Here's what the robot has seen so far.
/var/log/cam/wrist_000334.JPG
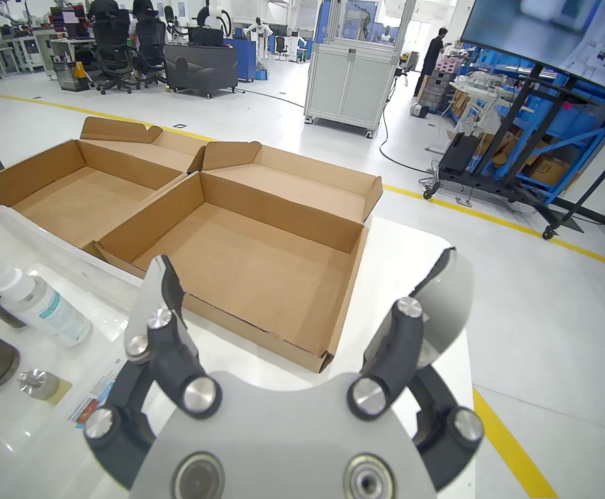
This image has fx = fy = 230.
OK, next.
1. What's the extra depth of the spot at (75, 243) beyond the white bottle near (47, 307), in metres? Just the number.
0.15
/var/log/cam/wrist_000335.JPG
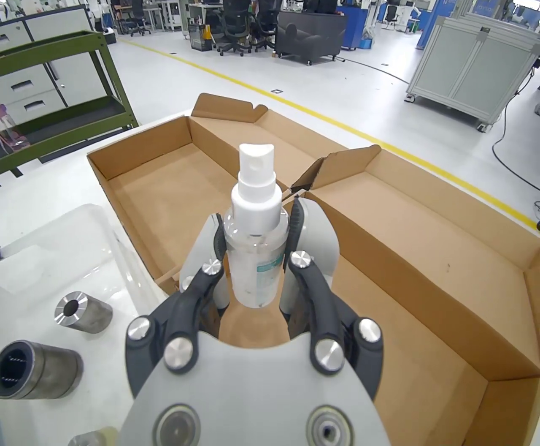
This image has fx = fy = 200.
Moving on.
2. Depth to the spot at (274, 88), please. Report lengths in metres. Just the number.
2.18
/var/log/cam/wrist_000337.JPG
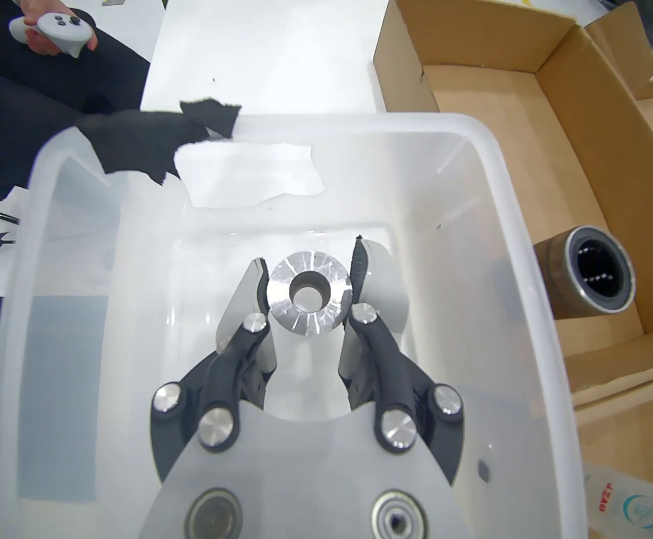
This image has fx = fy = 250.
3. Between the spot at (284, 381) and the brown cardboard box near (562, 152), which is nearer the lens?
spot at (284, 381)
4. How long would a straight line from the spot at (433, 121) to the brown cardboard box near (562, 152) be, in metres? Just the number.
0.24
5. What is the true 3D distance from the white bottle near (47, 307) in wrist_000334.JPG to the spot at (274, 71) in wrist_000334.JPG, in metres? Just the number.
5.86
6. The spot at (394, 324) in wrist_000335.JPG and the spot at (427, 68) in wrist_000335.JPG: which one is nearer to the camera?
spot at (394, 324) in wrist_000335.JPG
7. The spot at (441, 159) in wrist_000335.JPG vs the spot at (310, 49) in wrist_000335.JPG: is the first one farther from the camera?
no
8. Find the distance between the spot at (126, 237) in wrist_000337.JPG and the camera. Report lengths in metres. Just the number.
0.15
